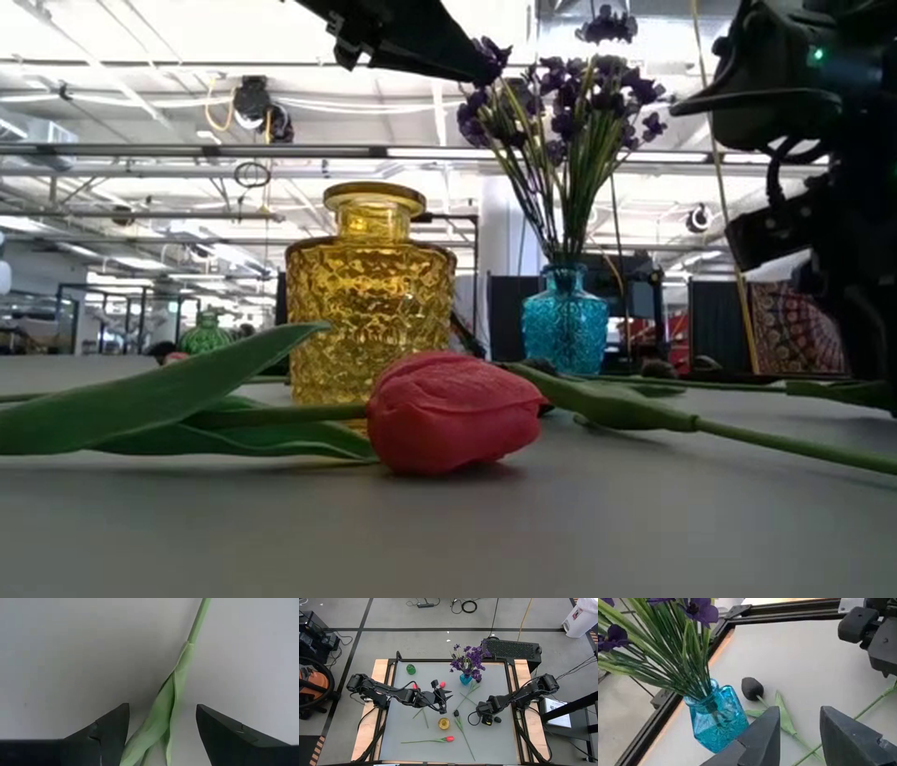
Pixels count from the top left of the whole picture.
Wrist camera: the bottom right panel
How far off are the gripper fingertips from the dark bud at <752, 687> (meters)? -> Roughly 0.333m.
